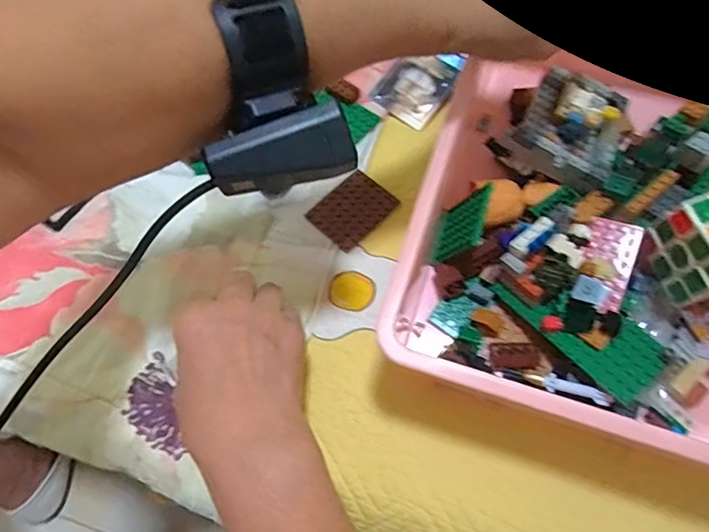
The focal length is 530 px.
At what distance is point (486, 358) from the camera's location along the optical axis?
0.367m

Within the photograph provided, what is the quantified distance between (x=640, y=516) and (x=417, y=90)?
0.361 metres

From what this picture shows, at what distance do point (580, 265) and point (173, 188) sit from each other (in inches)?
12.74

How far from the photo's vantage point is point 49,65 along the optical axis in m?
0.201

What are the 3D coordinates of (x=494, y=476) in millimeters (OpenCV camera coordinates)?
(91, 136, 344)

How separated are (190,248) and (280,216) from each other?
0.074 meters

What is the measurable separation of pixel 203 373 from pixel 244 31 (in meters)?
0.177

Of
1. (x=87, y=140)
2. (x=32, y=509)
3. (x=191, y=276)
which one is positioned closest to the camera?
(x=87, y=140)

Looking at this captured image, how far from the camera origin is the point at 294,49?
23.9cm

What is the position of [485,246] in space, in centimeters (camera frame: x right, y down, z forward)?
(9.3, -1.4, 37.6)

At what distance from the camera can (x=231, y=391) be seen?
0.287m

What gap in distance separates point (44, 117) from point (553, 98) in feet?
1.113

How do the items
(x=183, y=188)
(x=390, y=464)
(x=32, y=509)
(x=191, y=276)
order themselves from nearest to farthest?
(x=390, y=464) → (x=191, y=276) → (x=183, y=188) → (x=32, y=509)

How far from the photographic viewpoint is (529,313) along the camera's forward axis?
36.4cm

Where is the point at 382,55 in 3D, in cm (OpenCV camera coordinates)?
(1.4, -10.4, 26.3)

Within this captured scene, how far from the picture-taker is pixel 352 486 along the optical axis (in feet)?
1.135

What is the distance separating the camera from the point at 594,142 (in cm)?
39.7

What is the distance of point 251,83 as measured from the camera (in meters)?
0.244

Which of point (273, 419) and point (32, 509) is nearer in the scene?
point (273, 419)

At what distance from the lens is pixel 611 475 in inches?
13.39

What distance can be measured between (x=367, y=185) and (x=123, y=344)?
222 mm

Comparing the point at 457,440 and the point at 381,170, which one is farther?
the point at 381,170

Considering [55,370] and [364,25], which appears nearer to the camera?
[364,25]
